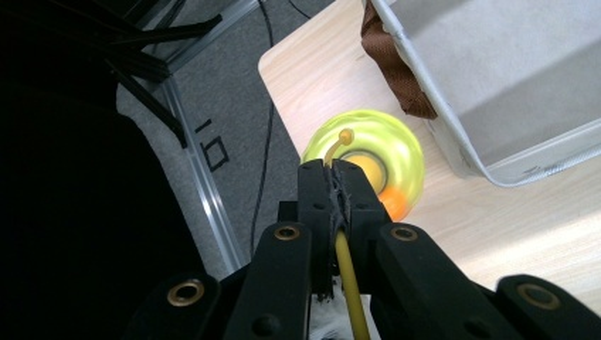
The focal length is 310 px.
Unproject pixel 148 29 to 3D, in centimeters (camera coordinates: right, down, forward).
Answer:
(-74.3, -68.9, 148.8)

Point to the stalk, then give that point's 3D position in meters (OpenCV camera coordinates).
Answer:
[350,284], at (0.013, 0.029, 0.077)

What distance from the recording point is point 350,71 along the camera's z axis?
0.464 m

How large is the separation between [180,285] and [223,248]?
4.443ft

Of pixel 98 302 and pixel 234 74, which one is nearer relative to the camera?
pixel 98 302

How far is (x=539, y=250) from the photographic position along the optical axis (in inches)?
14.59

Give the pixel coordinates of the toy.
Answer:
[369,159]

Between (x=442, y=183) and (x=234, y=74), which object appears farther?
(x=234, y=74)

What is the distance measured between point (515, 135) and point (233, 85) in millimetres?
1134

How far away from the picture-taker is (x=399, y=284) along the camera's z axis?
0.064 m

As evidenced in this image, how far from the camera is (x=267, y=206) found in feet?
4.110

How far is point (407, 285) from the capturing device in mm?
60

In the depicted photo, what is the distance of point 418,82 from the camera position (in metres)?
0.273

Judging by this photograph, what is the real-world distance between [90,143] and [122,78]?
299 mm

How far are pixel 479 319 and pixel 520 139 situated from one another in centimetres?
40.7

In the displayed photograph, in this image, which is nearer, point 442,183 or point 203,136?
point 442,183

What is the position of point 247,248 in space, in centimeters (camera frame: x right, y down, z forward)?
(-22.4, 33.0, 129.7)

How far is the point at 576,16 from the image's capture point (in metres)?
0.355

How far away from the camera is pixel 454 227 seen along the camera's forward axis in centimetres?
40.7
